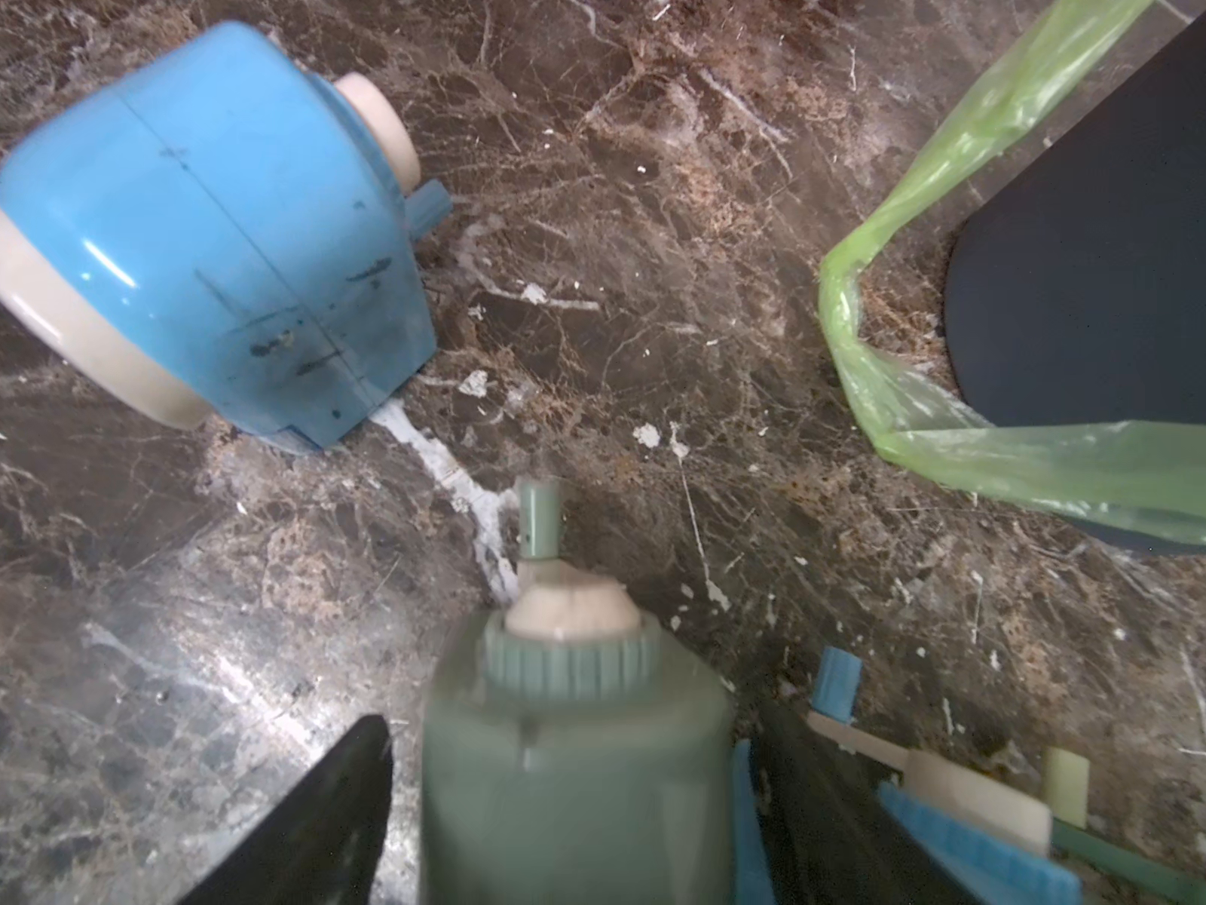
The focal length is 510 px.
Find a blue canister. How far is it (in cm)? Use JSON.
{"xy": [194, 237], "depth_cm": 9.0}
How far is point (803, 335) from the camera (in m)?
0.201
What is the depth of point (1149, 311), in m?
0.138
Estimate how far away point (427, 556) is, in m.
0.162
